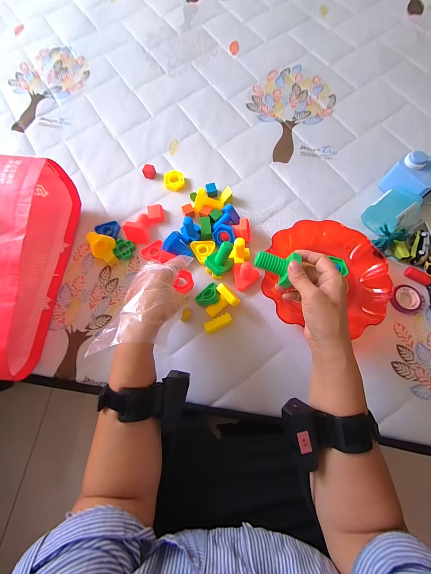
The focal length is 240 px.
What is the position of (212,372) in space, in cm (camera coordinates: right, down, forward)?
(-0.6, 14.3, 40.2)

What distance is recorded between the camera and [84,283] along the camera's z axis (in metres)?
0.449

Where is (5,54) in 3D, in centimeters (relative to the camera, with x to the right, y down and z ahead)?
(-54.2, -60.0, 62.2)

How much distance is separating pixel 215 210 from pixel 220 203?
1.9cm

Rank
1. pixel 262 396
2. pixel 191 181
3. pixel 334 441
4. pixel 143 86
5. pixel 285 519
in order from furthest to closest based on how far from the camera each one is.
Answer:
1. pixel 143 86
2. pixel 191 181
3. pixel 262 396
4. pixel 285 519
5. pixel 334 441

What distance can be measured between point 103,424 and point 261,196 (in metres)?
0.465

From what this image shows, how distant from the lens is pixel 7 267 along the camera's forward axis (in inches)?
13.89

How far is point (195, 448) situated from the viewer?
349 millimetres

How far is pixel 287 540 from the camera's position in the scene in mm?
263

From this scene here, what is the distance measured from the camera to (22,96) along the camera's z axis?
0.585 m

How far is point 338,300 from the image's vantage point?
266mm

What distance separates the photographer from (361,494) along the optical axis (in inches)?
9.64

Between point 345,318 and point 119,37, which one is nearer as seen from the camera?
point 345,318

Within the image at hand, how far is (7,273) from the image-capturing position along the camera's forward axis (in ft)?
1.159

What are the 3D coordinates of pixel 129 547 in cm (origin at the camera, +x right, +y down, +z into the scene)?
(-7.8, 23.5, 21.8)

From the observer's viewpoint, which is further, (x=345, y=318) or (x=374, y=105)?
(x=374, y=105)

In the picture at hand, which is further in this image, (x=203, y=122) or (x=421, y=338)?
(x=203, y=122)

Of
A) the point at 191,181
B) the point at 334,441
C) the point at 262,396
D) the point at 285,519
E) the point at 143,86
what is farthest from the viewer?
the point at 143,86

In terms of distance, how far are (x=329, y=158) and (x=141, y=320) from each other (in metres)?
0.518

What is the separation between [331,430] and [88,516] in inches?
10.01

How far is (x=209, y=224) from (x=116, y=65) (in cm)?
52.2

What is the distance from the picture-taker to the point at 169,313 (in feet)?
1.044

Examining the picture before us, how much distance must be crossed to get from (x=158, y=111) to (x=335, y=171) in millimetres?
430
